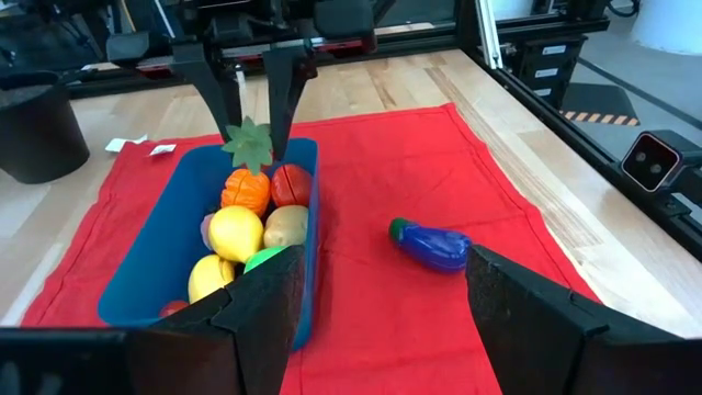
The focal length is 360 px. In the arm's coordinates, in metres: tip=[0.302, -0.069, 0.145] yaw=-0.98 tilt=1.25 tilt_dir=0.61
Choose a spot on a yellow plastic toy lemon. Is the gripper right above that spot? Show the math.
Yellow plastic toy lemon: pixel (235, 224)
Where the gripper would land: below the picture
Error right in the picture ~ -0.112 m
Error up in the picture ~ 0.136 m
Picture right, in the arm's axes = (cos(yaw), sin(yaw)) = (cos(-0.98), sin(-0.98)) = (0.557, -0.830)
Picture up, in the arm's axes = (-sin(yaw), cos(yaw)) = (0.830, 0.557)
Move = error right * picture right + error up * picture up = -0.112 * (0.557, -0.830) + 0.136 * (0.830, 0.557) = (0.050, 0.169) m
New position = tip + move = (0.302, -0.069) + (0.050, 0.169) = (0.352, 0.100) m
Distance to move = sqrt(0.050**2 + 0.169**2) = 0.176 m
Lined up (within 0.02 m)? 0.176 >= 0.02, so no
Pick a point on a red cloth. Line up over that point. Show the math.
Red cloth: pixel (408, 168)
Where the gripper would land: below the picture
Error right in the picture ~ 0.041 m
Error up in the picture ~ 0.258 m
Picture right, in the arm's axes = (cos(yaw), sin(yaw)) = (cos(-0.98), sin(-0.98)) = (0.557, -0.830)
Picture up, in the arm's axes = (-sin(yaw), cos(yaw)) = (0.830, 0.557)
Move = error right * picture right + error up * picture up = 0.041 * (0.557, -0.830) + 0.258 * (0.830, 0.557) = (0.237, 0.110) m
New position = tip + move = (0.302, -0.069) + (0.237, 0.110) = (0.539, 0.041) m
Distance to move = sqrt(0.237**2 + 0.110**2) = 0.261 m
Lined up before moving (within 0.02 m)? 0.261 >= 0.02, so no
